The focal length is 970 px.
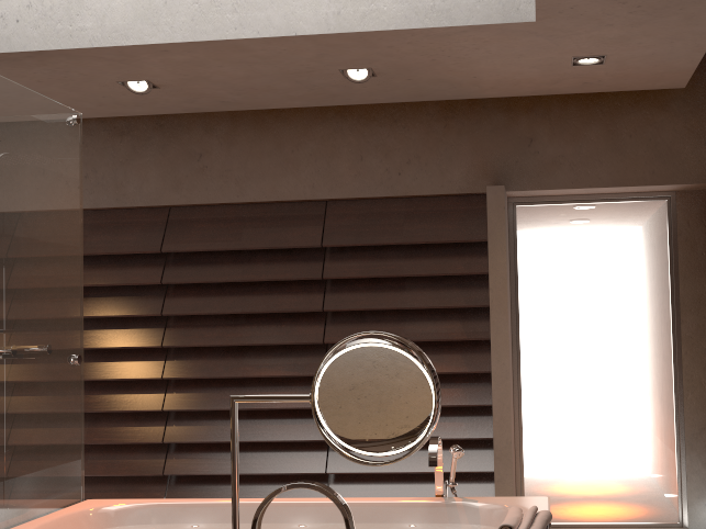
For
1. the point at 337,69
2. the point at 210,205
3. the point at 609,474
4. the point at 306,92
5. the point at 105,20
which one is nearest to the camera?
the point at 105,20

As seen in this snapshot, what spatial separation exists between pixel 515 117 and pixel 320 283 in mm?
1515

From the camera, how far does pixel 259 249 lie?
5.94m

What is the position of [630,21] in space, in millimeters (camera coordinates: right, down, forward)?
(1189, -1043, 4104)

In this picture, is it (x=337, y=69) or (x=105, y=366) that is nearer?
(x=337, y=69)

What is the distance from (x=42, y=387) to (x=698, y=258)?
3.72m

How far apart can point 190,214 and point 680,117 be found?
9.76ft

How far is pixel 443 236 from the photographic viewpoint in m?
5.64

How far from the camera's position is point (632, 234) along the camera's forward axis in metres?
5.77

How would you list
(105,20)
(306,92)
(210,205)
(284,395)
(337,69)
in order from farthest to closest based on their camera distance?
(210,205) > (306,92) > (337,69) > (105,20) > (284,395)

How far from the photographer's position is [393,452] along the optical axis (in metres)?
1.36

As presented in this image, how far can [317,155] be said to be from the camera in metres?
5.88

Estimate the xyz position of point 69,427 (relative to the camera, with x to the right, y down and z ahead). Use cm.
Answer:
(-120, 69, 423)

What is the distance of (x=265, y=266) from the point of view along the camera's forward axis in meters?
5.86

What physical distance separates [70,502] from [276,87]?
2314 millimetres

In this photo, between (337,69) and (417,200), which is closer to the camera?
(337,69)

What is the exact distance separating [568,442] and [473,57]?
2450 millimetres

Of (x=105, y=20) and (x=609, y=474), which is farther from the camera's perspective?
(x=609, y=474)

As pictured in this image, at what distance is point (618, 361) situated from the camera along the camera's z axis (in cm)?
573

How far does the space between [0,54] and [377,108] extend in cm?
213

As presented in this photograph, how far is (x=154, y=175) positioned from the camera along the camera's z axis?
607cm

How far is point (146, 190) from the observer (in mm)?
6075

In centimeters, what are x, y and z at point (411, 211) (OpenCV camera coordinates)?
(35, -32, 578)
